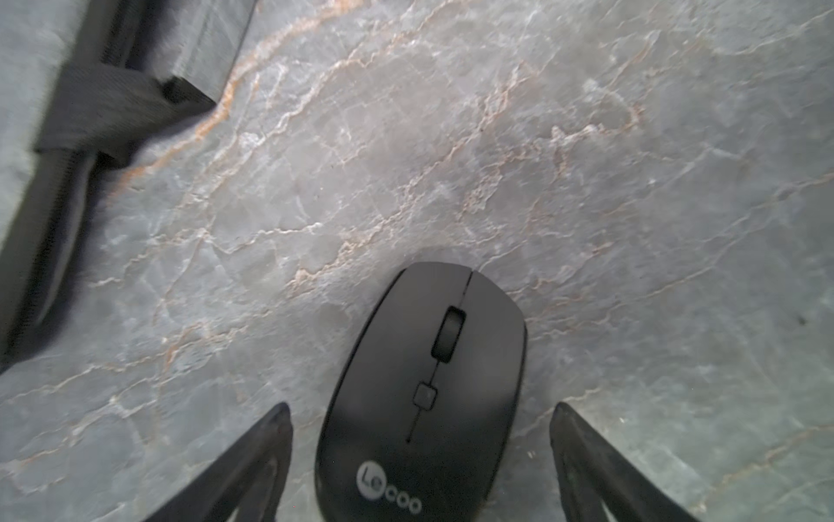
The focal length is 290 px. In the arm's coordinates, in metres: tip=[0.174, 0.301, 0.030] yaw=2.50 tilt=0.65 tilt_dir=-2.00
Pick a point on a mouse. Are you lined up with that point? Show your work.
Mouse: pixel (424, 397)
Where the gripper would land if lowered vertically: (418, 424)
Error right in the picture ≈ 0.002 m
Error up in the picture ≈ 0.009 m
Picture right, in the arm's axes = (cos(yaw), sin(yaw)) = (cos(2.50), sin(2.50)) = (-0.801, 0.598)
Picture up, in the arm's axes = (-sin(yaw), cos(yaw)) = (-0.598, -0.801)
Move = error right · picture right + error up · picture up = 0.002 · (-0.801, 0.598) + 0.009 · (-0.598, -0.801) = (-0.007, -0.006) m
New position = tip + move = (0.174, 0.301) + (-0.007, -0.006) = (0.167, 0.295) m
Length of the move = √((-0.007)² + (-0.006)²) = 0.009 m
Lined up (within 0.02 m)? 0.009 < 0.02, so yes
